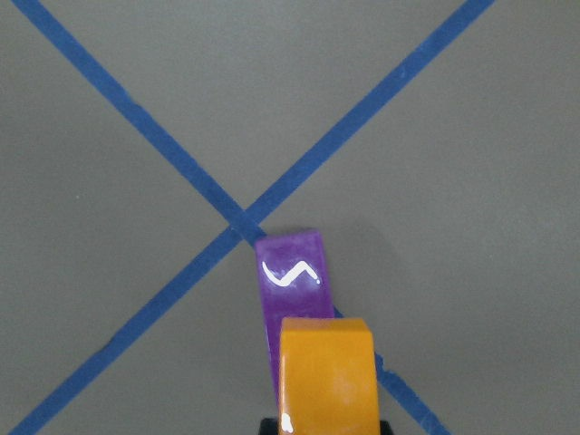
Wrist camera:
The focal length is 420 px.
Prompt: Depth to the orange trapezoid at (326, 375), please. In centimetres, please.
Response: 13.4

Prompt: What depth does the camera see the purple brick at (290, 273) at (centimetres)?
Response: 18.7

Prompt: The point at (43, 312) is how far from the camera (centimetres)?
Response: 21.5

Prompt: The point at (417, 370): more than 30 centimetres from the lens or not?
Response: no

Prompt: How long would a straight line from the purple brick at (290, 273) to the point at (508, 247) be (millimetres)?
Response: 112

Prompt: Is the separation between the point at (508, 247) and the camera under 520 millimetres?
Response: yes

